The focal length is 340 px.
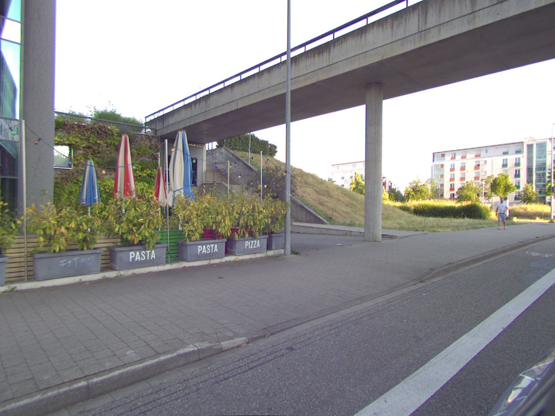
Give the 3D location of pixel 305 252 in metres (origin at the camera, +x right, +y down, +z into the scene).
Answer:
(0.73, 1.15, 9.33)

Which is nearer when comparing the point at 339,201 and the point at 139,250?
the point at 139,250

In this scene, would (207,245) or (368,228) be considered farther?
(368,228)

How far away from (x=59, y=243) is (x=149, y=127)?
17.4 meters

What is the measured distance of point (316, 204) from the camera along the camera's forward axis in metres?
22.7

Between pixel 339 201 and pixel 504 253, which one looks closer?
pixel 504 253

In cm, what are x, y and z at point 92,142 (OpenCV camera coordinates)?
(-1013, -346, 1815)

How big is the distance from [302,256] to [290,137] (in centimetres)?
296

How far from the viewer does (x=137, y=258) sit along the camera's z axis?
6347 mm

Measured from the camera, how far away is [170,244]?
7392mm

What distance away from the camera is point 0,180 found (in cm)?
1152

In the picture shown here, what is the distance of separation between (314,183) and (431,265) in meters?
20.8

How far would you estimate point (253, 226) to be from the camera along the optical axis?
8358 mm

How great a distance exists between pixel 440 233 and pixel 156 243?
12.4 m

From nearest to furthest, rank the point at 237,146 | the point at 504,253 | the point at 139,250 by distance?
the point at 139,250 < the point at 504,253 < the point at 237,146

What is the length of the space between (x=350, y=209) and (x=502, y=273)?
17392 mm

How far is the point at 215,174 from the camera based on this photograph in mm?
25958

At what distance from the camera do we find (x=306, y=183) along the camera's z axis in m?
27.2

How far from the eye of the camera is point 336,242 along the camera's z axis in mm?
11776

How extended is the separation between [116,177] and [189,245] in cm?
639

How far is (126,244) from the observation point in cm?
649

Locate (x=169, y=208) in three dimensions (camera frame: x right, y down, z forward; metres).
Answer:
(-2.28, 0.02, 7.16)

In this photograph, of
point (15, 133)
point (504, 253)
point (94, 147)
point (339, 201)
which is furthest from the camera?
point (339, 201)
